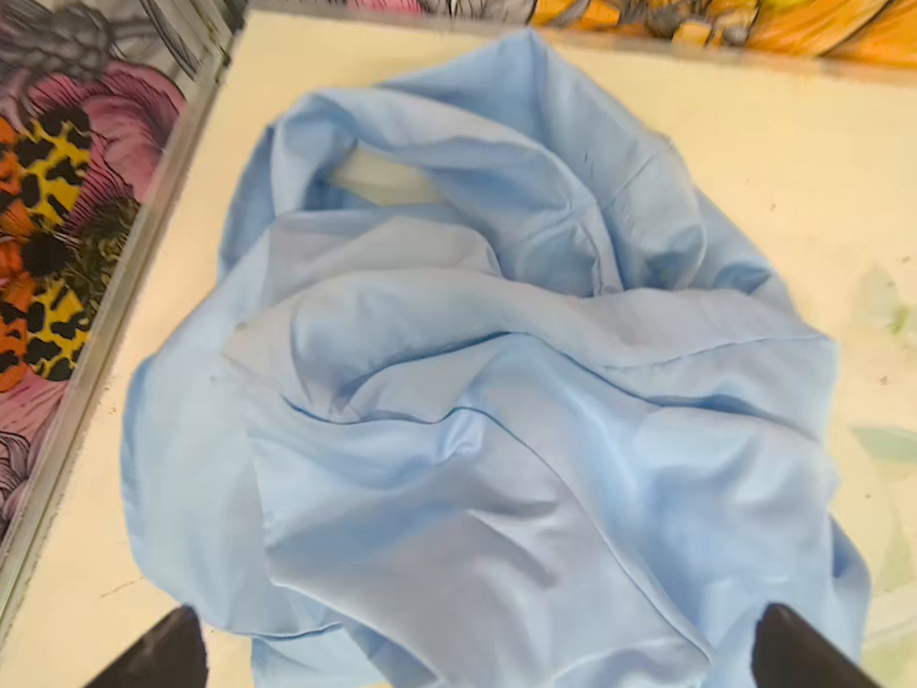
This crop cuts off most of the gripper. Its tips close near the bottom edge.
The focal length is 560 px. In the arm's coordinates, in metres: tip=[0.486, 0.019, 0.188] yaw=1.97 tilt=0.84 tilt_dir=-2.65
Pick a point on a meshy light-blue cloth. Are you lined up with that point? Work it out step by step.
Meshy light-blue cloth: at (481, 468)
Spot straight below the gripper: (503, 606)
Offset right in the picture ≈ -0.008 m
Offset up in the picture ≈ 0.039 m
Picture right, in the arm's axes = (cos(yaw), sin(yaw)) = (cos(1.97), sin(1.97)) = (-0.389, 0.921)
Picture up, in the arm's axes = (-sin(yaw), cos(yaw)) = (-0.921, -0.389)
Move = offset right × picture right + offset up × picture up = -0.008 × (-0.389, 0.921) + 0.039 × (-0.921, -0.389) = (-0.033, -0.023) m
Goal = tip + move = (0.486, 0.019) + (-0.033, -0.023) = (0.453, -0.004) m
Length of the move = √((-0.033)² + (-0.023)²) = 0.040 m
Lined up (within 0.02 m)? 0.040 ≥ 0.02, so no
